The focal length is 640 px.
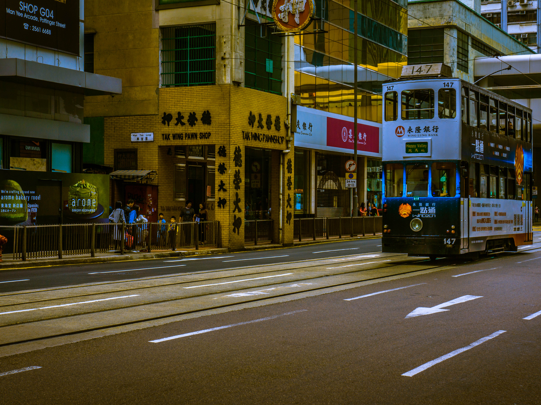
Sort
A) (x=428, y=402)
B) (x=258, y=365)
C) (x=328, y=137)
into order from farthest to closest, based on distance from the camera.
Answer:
1. (x=328, y=137)
2. (x=258, y=365)
3. (x=428, y=402)

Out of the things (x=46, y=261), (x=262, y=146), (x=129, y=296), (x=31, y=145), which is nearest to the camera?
(x=129, y=296)

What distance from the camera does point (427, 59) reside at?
46.5 m

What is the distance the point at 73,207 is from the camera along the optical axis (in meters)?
21.0

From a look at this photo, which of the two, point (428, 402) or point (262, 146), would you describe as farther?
point (262, 146)

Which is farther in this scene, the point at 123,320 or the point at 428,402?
the point at 123,320

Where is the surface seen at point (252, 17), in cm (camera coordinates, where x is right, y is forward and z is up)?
(-70, 2461, 715)

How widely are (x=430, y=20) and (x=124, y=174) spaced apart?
30.6 m

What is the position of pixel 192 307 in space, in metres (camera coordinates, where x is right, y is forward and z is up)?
(-1.21, 9.83, -1.62)

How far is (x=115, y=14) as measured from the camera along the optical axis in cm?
2521

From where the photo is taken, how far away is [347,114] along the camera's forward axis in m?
33.7

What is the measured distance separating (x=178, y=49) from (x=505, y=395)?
2119 cm

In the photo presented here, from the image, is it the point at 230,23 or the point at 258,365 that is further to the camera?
the point at 230,23

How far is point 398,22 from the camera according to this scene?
130 ft

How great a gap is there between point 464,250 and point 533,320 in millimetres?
7983

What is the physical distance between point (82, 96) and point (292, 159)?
8.78 m

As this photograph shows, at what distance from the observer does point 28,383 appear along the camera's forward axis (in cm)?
570

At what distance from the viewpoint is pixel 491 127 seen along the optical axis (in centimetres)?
1817

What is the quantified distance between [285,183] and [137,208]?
22.5 ft

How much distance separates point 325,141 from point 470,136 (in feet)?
47.0

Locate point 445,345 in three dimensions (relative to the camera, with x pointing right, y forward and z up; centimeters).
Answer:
(202, 733, -165)

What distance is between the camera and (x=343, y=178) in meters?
34.6

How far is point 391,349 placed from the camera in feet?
23.2
